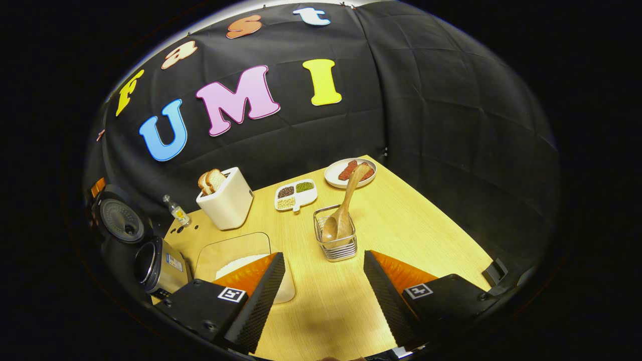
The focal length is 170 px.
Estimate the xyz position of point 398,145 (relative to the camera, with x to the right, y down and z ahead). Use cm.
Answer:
(47.2, -27.0, 88.3)

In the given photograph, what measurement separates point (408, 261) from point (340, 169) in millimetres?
479

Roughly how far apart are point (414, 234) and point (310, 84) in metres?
0.80

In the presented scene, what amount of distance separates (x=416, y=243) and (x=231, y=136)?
811 mm

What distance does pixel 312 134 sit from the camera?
0.75 m

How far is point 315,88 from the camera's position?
0.65 metres

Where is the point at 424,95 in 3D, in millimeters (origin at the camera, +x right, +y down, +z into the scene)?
(545, -536, 593)

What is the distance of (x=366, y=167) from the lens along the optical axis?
29.7 centimetres

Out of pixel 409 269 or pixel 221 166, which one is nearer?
pixel 409 269

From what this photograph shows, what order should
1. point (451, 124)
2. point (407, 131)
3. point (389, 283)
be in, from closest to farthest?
point (389, 283) → point (451, 124) → point (407, 131)

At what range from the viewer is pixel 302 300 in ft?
0.79

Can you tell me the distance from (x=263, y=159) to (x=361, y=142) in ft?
1.80

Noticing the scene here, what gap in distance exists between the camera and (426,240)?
0.965ft

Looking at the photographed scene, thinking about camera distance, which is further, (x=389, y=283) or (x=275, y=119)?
(x=275, y=119)

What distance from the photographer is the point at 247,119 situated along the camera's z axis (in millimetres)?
611

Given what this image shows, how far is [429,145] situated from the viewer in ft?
2.35

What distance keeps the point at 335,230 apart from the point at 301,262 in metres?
0.13

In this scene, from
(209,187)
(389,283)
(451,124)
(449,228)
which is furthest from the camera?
(451,124)

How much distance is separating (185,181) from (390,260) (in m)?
0.92

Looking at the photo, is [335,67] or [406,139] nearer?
[335,67]

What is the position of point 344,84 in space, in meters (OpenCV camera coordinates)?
(0.119, -0.593, 0.683)

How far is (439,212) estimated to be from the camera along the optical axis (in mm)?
345

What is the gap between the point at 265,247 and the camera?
0.38 m
